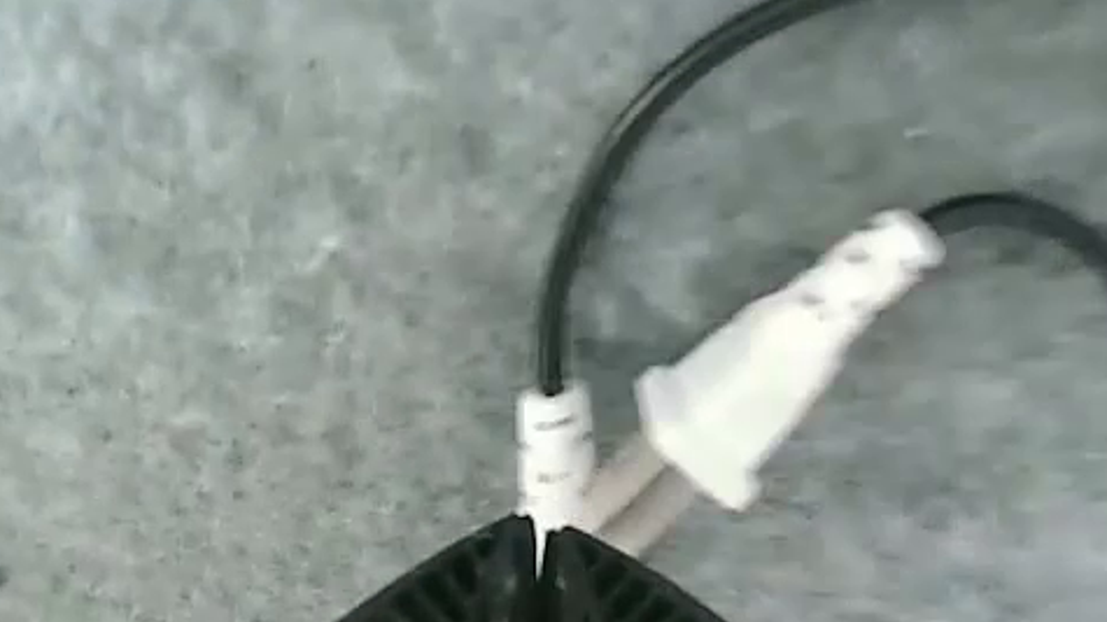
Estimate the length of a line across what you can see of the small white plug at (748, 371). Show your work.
Physical span ≈ 3.8 cm
Endpoints: (675, 467), (858, 231)
Span in the image = √((858 - 675)² + (467 - 231)²) = 299 px
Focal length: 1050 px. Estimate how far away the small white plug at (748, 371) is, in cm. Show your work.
Depth = focal length × physical span / span in the image = 1050 × 3.8 / 299 = 13.3 cm
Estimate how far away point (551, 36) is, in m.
0.122
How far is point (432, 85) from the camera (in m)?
0.126
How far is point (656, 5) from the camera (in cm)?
11.9
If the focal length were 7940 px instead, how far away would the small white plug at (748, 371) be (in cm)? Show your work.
Depth = focal length × physical span / span in the image = 7940 × 3.8 / 299 = 100.9 cm
